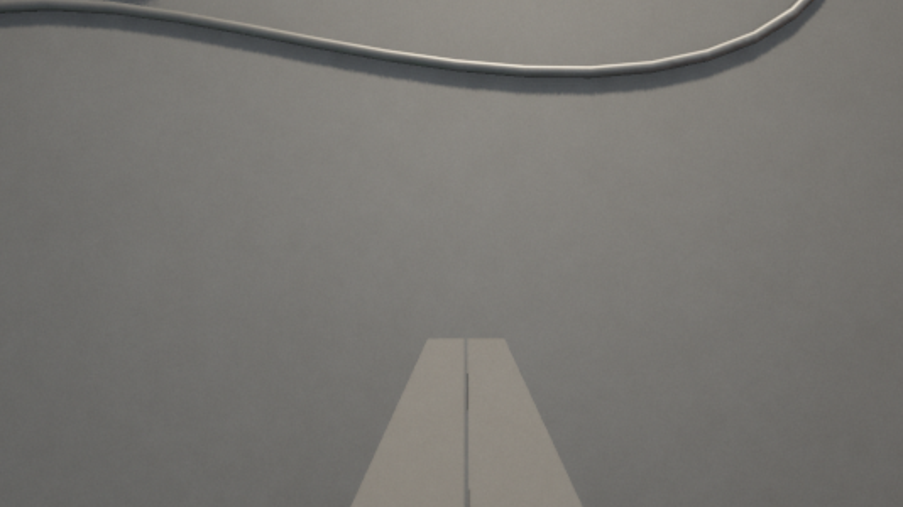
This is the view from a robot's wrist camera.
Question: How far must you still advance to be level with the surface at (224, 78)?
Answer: It's 14.8 centimetres.

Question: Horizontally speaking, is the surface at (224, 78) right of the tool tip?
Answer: nope

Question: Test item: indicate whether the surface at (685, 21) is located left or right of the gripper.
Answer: That's right.

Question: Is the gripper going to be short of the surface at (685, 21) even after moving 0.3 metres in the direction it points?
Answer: nope

